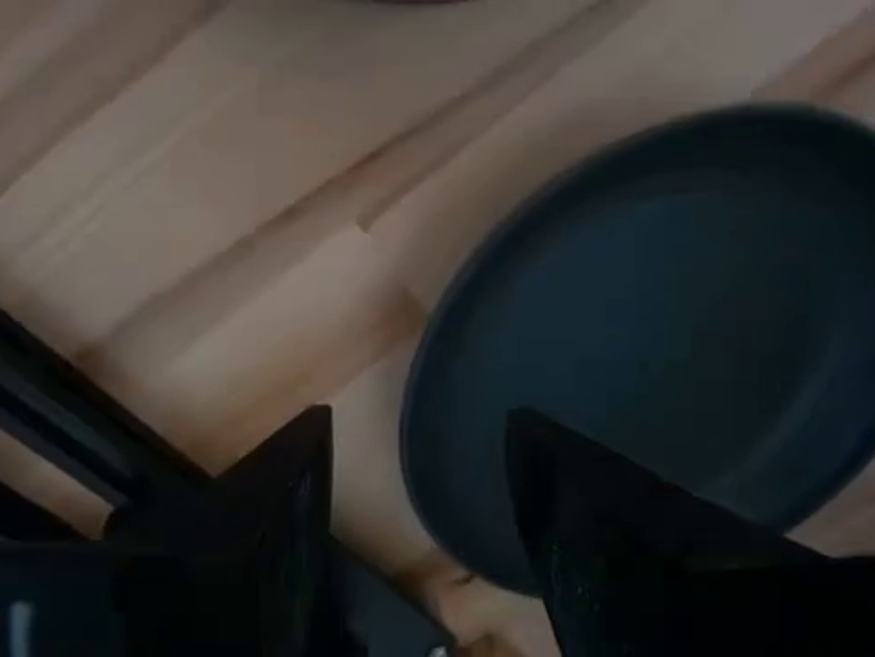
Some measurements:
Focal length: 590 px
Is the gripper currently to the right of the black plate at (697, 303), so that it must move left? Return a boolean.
False

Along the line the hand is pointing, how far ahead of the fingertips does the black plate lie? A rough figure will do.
10 cm.

